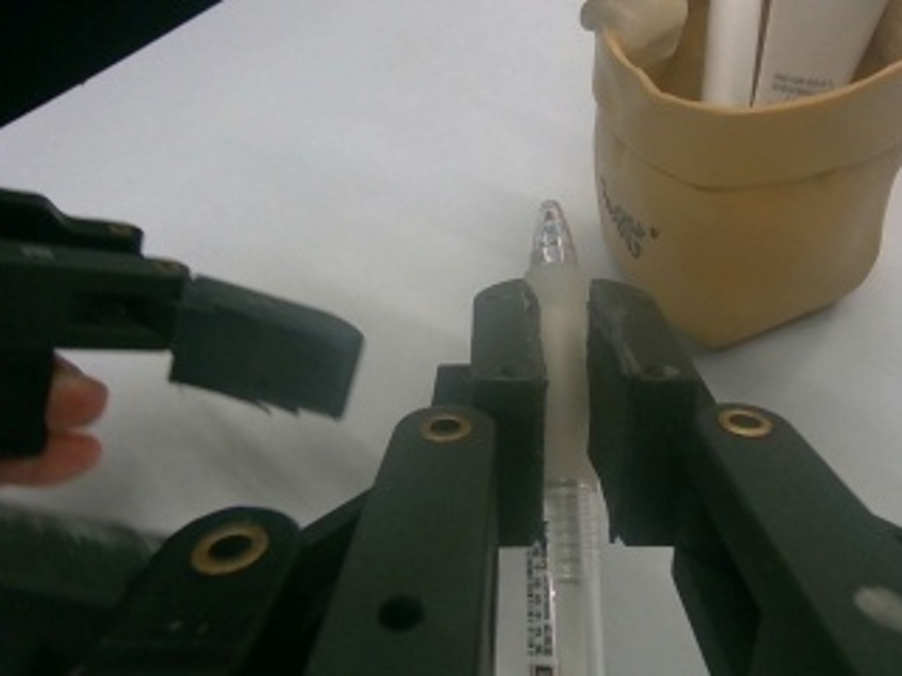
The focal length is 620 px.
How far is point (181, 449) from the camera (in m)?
0.190
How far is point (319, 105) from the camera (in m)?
0.307
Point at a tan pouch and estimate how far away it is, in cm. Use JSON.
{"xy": [742, 190], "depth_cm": 12.6}
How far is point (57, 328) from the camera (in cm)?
11.6
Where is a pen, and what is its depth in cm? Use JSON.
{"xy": [562, 556], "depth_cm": 7.9}
